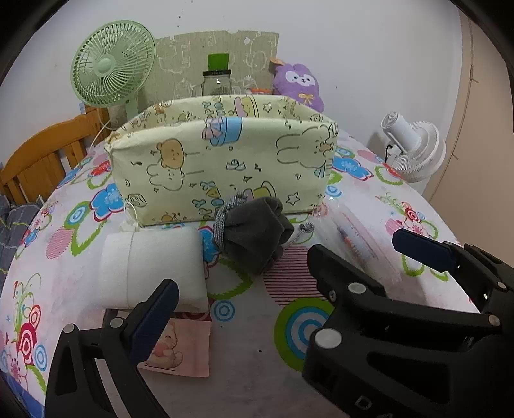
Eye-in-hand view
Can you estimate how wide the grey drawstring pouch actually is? 5.7 cm
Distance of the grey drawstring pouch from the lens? 13.2 cm
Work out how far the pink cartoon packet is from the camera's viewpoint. 9.9 cm
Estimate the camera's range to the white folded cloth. 12.0 cm
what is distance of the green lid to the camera 34.5 cm
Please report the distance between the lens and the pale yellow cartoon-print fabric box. 14.4 cm
